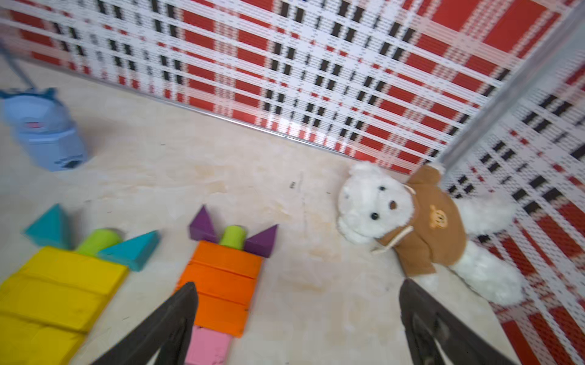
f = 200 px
Query: What's the distance from my viewpoint to pixel [505, 103] (cm)? Use a full sentence.
Result: The camera is separated from pixel [505, 103] by 45.1cm.
Query: How much distance separates the camera from pixel [252, 263] (cm)? Use a full sentence.
Result: The distance from the camera to pixel [252, 263] is 28.0cm.
Query: What's the depth to pixel [437, 102] (cm)? Use a full sentence.
Result: Pixel [437, 102] sits 49.4cm from the camera.
Query: Distance from pixel [237, 115] to pixel [86, 244] (cm)? Tell me briefly.
Result: Straight-line distance, pixel [86, 244] to pixel [237, 115]: 41.6cm.
